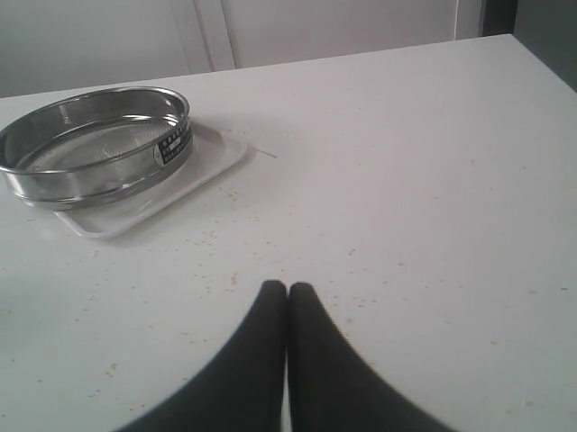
How far in the gripper's pointing direction does the white tray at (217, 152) lie beyond the fingertips? Answer in a sentence.

The approach-axis offset between the TCP and the white tray is 389 mm.

hand lined up w/ the white tray to within 40 mm? (Y/N)

N.

